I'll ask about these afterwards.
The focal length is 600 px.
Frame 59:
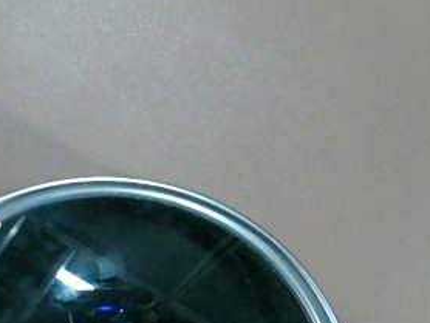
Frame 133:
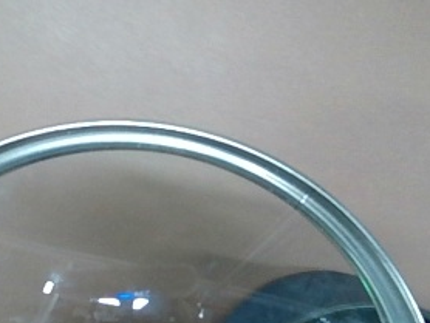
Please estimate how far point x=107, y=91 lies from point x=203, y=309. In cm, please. 14.4
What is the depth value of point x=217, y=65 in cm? 37.2
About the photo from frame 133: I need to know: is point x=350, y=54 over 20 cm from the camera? Yes.
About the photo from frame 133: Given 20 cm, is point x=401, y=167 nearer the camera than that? No.
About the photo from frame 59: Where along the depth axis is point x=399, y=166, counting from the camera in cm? 29.8
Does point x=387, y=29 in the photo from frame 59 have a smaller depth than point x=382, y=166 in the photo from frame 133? Yes.
